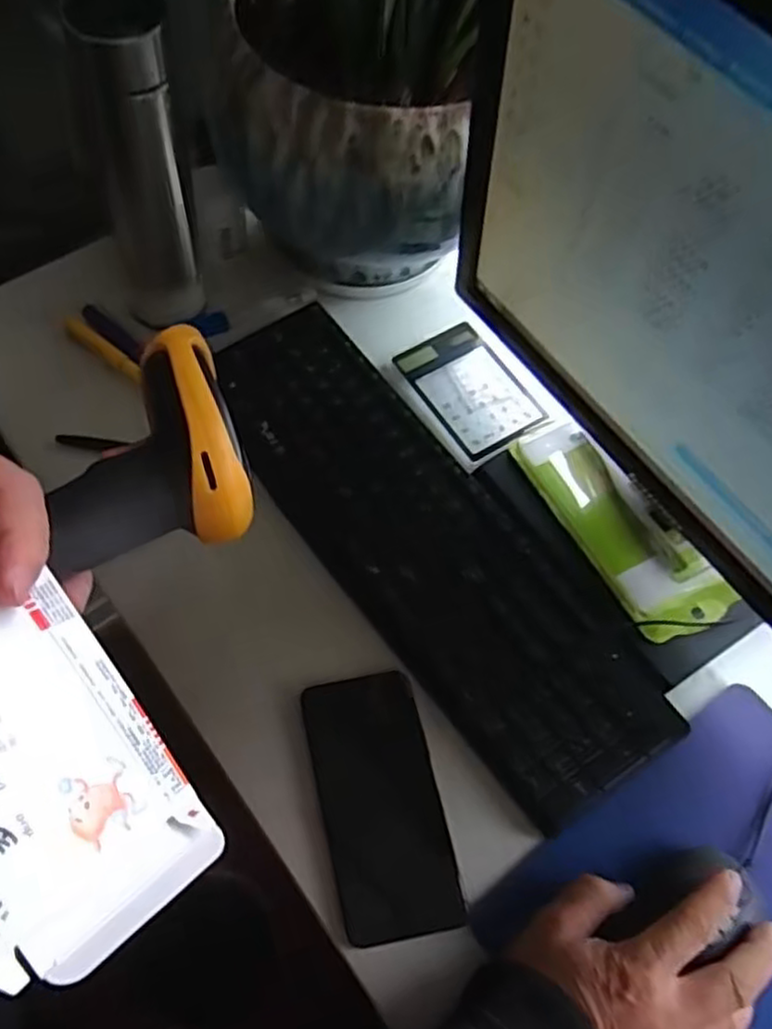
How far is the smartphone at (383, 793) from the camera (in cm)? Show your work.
Edge pixels: (355, 676), (409, 940)
Physical size across the view ≈ 17.2 cm
Size in the image = √((409 - 355)² + (940 - 676)²) = 269 px
Focal length ≈ 720 px
Distance from the camera = focal length × physical size / size in the image = 720 × 17.2 / 269 = 46.0 cm
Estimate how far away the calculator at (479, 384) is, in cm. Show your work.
Edge pixels: (428, 339), (511, 442)
Physical size across the view ≈ 10.6 cm
Size in the image = √((511 - 428)² + (442 - 339)²) = 132 px
Distance from the camera = focal length × physical size / size in the image = 720 × 10.6 / 132 = 57.8 cm
